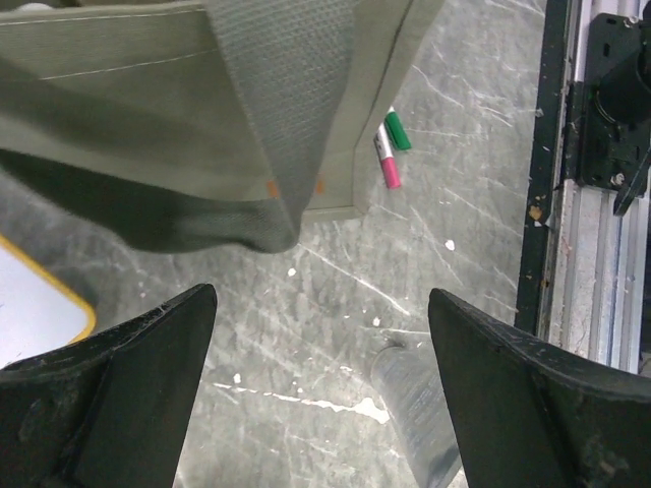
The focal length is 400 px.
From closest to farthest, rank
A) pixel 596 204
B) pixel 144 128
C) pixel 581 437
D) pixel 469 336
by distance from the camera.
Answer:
pixel 581 437, pixel 469 336, pixel 144 128, pixel 596 204

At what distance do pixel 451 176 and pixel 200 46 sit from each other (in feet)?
1.09

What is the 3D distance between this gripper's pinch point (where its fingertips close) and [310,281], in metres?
0.24

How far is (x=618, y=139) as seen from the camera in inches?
16.02

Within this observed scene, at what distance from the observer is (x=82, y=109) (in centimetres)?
14.5

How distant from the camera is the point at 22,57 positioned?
0.12 m

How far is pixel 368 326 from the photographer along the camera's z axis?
15.11 inches

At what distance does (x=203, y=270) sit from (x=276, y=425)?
0.16 metres

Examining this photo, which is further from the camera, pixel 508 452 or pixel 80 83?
pixel 80 83

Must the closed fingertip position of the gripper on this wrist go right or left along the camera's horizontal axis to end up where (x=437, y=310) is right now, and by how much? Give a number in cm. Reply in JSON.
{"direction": "right", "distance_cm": 3.8}

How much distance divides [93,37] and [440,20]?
0.42 metres

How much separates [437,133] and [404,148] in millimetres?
41

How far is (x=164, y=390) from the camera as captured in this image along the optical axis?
105mm

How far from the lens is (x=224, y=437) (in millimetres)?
366

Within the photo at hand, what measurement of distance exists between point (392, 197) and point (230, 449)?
286 mm

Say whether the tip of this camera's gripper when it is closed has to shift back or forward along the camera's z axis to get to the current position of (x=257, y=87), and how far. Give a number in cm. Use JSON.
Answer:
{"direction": "back", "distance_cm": 2.8}

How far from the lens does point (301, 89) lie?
5.06 inches

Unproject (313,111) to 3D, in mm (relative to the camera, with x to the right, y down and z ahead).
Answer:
(-4, -47, 138)

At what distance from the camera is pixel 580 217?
406 mm

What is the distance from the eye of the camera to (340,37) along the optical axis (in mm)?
122

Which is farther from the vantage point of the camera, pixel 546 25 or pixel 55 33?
pixel 546 25

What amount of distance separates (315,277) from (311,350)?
0.07 m

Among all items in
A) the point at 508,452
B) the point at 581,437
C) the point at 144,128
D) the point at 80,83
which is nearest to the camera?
the point at 581,437

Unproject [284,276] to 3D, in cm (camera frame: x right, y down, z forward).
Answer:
(-3.9, 2.9, 38.9)

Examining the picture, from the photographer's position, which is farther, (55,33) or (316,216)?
(316,216)

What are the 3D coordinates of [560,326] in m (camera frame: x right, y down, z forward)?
(0.233, 0.079, 0.388)

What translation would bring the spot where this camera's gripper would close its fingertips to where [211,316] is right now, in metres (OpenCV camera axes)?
(-0.044, 0.007, 0.000)
